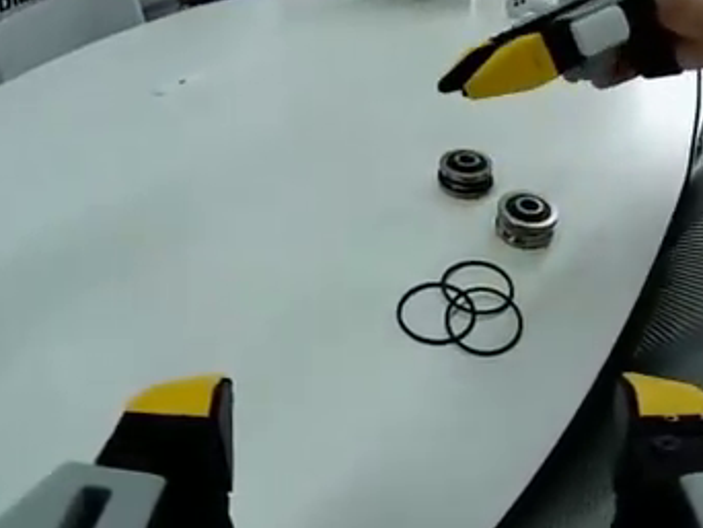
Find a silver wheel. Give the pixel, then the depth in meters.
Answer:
(527, 216), 0.264 meters

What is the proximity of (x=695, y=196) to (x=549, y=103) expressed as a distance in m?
0.198

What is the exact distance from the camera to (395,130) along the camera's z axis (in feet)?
1.290

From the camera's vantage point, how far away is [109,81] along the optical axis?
23.57 inches

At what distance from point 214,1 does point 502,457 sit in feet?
4.238

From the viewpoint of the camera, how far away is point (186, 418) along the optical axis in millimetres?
95

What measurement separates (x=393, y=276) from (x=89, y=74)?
2.414 feet

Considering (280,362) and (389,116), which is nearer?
(280,362)

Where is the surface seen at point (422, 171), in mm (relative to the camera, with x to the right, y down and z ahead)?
(57, -75, 342)

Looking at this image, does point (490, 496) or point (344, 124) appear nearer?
point (490, 496)

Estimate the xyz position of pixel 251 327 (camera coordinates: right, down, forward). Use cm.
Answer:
(-5.8, 3.8, 24.6)

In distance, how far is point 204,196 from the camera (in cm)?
34.2

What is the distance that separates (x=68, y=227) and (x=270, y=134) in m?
0.216

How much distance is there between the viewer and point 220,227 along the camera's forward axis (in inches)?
12.25

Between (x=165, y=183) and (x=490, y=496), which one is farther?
(x=165, y=183)

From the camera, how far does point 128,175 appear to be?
1.235 feet

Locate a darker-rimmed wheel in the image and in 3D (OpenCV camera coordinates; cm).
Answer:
(465, 173), at (8.3, -6.6, 30.3)

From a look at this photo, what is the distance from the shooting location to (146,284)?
0.275 meters

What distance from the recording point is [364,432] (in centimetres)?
19.7
